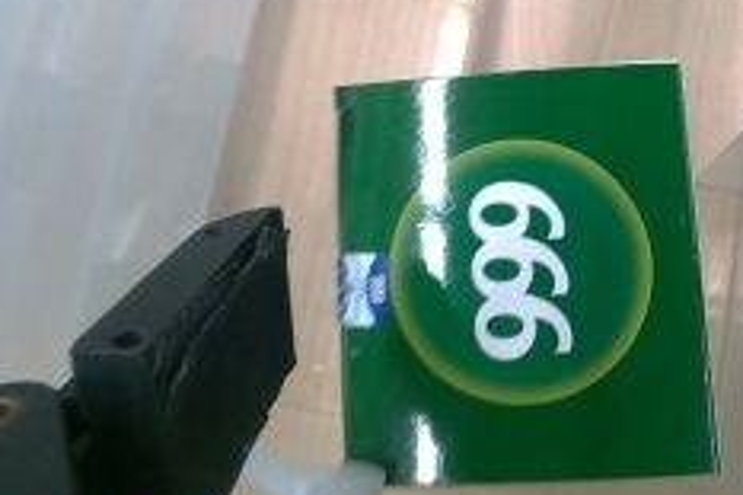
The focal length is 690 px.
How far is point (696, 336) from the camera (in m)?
0.135
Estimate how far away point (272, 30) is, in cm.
25.4
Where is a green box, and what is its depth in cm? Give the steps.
Position in the image: (524, 327)
Endpoints: (511, 74), (533, 479)
Apparent span = √((533 - 511)² + (479 - 74)²) = 406 px
Physical span ≈ 8.2 cm
Distance = focal length × physical span / apparent span = 690 × 8.2 / 406 = 13.9 cm
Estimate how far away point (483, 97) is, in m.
0.146
